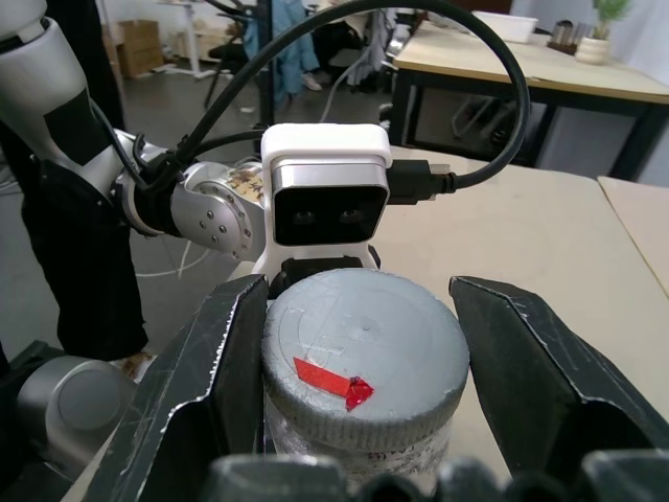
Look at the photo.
Report the depth value at the grey lid near (363, 323). Tell me briefly. -> The distance between the lens and the grey lid near (363, 323) is 4 inches.
Exceeds 3 inches in width: the grey lid near (363, 323)? Reply YES or NO. -> NO
